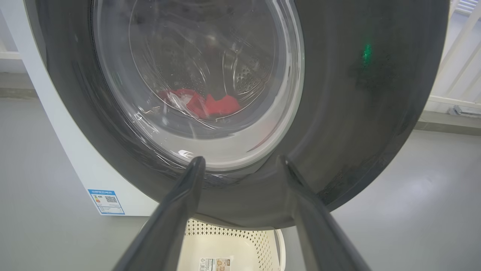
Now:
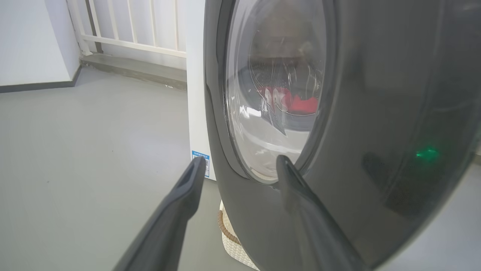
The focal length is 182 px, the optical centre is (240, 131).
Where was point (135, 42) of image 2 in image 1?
[1, 50]
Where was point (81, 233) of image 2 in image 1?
out of view
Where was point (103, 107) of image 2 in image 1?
out of view
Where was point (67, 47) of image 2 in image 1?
out of view
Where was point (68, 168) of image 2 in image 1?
out of view
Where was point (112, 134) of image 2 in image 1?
out of view
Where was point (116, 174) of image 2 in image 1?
out of view
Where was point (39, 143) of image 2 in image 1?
out of view
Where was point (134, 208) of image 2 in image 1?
out of view
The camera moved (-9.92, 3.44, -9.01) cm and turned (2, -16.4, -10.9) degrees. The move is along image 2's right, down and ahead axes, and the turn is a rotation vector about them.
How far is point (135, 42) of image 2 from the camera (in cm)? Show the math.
In image 1: (1, 50)
Lens distortion: too large to triangulate
Depth: about 108.1 cm
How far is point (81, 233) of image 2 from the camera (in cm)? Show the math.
In image 1: out of view, so can't triangulate
Depth: about 49.3 cm
